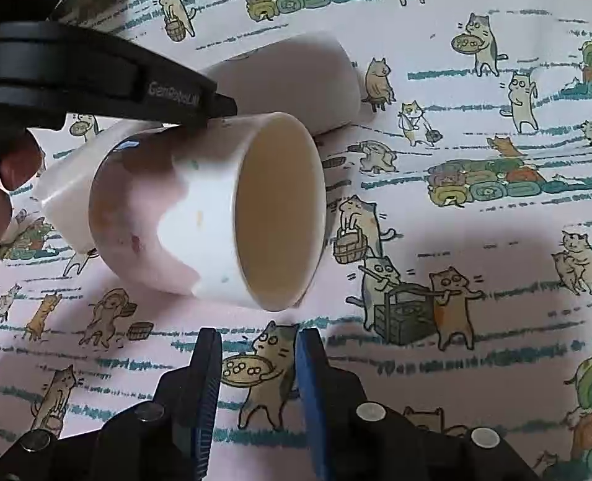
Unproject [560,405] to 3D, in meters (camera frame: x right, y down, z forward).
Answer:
(0.102, 0.061, 0.108)

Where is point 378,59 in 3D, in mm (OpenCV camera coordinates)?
(70, -147, 282)

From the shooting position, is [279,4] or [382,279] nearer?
[382,279]

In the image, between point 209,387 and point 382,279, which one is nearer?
point 209,387

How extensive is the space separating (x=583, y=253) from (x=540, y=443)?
9.7 centimetres

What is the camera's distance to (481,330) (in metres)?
0.14

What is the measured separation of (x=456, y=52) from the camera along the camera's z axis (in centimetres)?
26.0

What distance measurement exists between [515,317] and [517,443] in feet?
0.18

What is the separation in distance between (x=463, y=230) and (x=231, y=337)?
0.13 m

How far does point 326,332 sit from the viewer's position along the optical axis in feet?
0.52

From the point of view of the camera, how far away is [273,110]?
23.6cm

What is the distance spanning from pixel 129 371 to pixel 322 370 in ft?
0.39

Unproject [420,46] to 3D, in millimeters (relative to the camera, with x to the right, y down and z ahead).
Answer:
(103, -155, 267)

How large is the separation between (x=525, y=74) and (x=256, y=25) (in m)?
0.23

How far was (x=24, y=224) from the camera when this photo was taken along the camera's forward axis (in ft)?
1.11

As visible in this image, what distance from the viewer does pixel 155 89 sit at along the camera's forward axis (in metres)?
0.09

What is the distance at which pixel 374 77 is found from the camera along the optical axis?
0.946 feet

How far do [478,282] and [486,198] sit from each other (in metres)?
0.06

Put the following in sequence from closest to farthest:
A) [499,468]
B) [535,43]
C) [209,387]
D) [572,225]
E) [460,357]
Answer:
[499,468] < [209,387] < [460,357] < [572,225] < [535,43]

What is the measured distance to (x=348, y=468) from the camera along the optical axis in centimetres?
6.9

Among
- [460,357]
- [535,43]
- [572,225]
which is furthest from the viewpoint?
[535,43]

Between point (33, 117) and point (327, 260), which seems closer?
point (33, 117)

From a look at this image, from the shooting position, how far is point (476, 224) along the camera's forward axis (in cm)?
18.4
